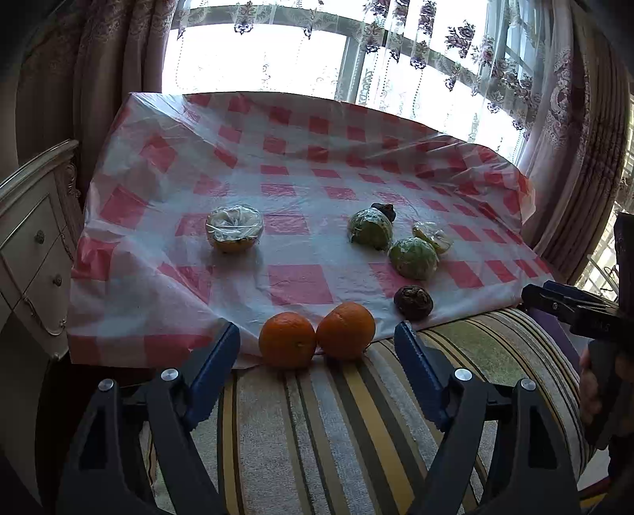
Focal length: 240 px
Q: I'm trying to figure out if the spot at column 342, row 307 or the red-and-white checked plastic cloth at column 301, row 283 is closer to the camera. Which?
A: The spot at column 342, row 307 is in front.
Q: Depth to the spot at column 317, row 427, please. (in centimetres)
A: About 12.1 centimetres.
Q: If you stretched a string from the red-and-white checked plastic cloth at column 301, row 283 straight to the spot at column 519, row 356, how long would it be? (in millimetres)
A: About 231 millimetres apart.
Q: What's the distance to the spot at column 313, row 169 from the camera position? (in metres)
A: The spot at column 313, row 169 sits about 0.526 metres away.
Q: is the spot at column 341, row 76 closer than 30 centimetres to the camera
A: No.
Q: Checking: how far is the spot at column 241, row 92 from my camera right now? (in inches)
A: Roughly 20.4 inches from the viewpoint.
